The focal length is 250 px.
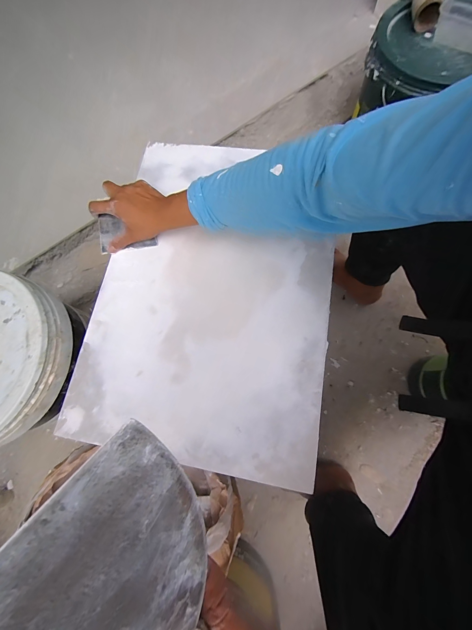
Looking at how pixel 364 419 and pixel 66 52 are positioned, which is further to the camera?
pixel 66 52

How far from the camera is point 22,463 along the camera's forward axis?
0.755m

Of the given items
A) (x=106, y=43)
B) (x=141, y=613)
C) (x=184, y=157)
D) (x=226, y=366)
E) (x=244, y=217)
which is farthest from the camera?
(x=106, y=43)

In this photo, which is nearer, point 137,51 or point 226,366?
point 226,366

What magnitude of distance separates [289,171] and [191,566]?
344 mm

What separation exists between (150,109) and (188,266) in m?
0.717

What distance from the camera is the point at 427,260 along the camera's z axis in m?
0.512

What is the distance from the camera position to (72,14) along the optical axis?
95.8cm

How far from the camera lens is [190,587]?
0.360 feet

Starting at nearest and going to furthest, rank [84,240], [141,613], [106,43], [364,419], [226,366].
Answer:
[141,613]
[226,366]
[364,419]
[84,240]
[106,43]

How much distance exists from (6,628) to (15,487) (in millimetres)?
970

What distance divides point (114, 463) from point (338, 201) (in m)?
0.301

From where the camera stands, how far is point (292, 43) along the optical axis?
2.854 feet

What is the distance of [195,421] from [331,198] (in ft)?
1.170

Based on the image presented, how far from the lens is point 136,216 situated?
43.7 cm

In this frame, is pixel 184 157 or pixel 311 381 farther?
pixel 184 157

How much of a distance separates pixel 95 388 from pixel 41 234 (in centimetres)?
69.7

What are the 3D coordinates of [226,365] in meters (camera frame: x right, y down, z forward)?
(-0.016, 0.082, 0.415)

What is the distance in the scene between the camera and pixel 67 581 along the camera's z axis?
8.1 centimetres

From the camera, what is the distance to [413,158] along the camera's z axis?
0.196 meters

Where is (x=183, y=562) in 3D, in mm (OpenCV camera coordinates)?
(-22, 102, 105)

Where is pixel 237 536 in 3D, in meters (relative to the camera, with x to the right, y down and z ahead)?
(0.002, 0.383, 0.441)

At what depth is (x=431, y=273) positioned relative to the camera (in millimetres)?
518
